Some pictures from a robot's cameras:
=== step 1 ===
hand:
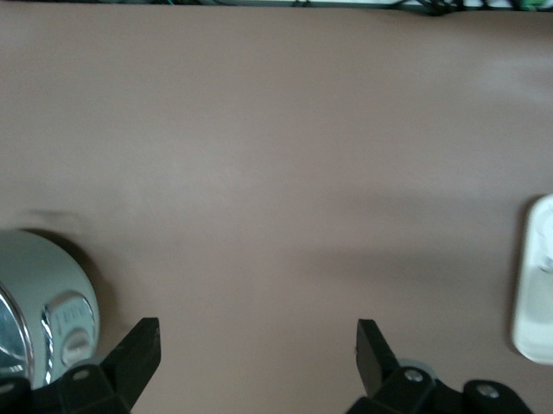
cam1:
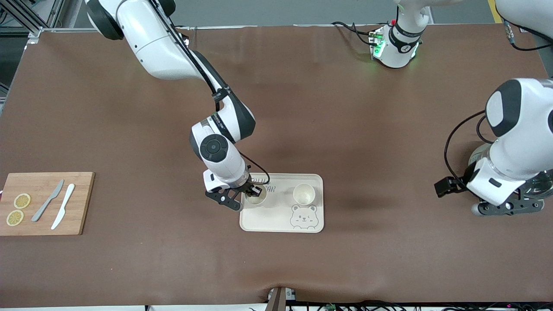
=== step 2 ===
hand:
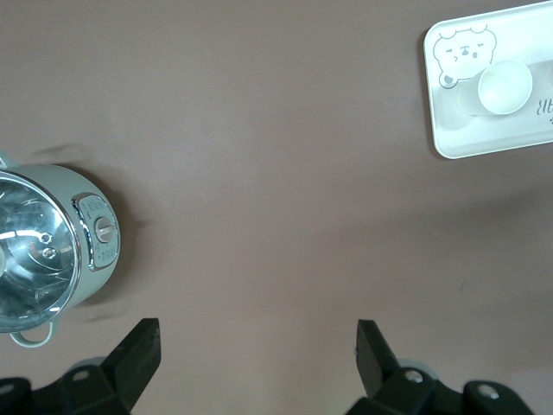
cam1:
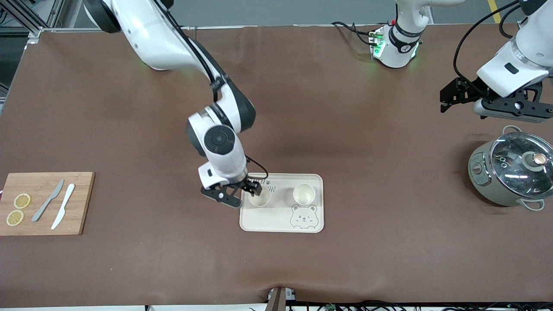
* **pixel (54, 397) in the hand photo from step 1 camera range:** 10 centimetres
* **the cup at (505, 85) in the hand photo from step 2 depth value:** 49 centimetres
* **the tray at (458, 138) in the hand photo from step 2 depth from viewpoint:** 56 centimetres
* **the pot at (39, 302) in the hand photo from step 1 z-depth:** 37 centimetres
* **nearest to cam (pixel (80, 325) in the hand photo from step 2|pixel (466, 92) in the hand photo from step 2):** pixel (466, 92) in the hand photo from step 2
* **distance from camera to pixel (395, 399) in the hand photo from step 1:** 9 centimetres
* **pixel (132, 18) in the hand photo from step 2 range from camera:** 55 centimetres
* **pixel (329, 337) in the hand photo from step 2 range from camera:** 62 centimetres
